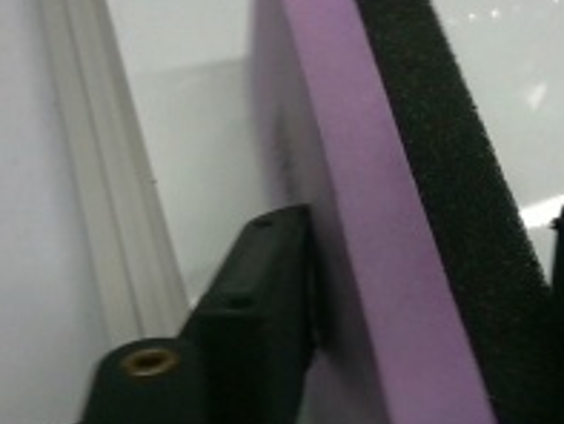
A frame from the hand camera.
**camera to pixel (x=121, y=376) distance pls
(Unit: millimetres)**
About 69mm

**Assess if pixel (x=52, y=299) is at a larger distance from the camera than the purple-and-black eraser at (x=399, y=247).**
Yes

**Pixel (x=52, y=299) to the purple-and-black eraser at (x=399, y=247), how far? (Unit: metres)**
About 0.095m

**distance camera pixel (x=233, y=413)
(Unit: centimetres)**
About 7.6cm

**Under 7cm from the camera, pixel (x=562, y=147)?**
No

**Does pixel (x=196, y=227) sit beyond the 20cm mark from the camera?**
No

